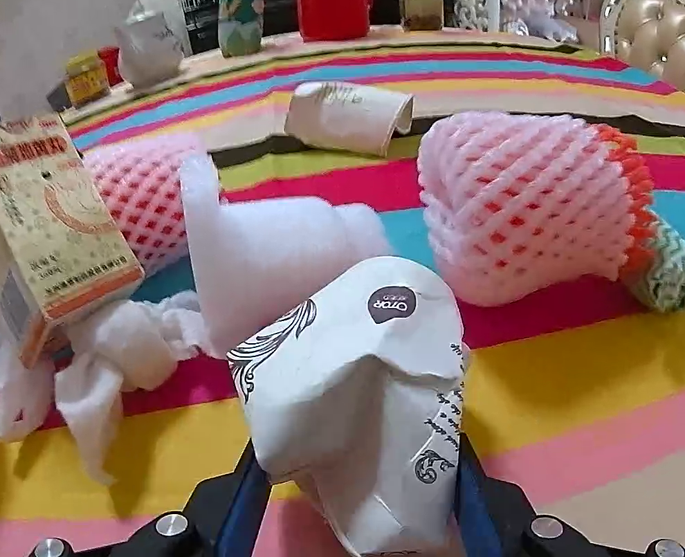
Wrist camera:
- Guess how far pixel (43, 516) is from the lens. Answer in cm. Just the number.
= 12.0
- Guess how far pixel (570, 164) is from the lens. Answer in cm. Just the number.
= 13.5
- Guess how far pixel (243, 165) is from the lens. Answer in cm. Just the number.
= 32.3
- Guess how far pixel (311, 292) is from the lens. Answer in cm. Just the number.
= 16.5
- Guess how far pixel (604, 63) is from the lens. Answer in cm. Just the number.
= 60.2
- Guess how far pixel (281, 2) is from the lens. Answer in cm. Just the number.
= 206.6
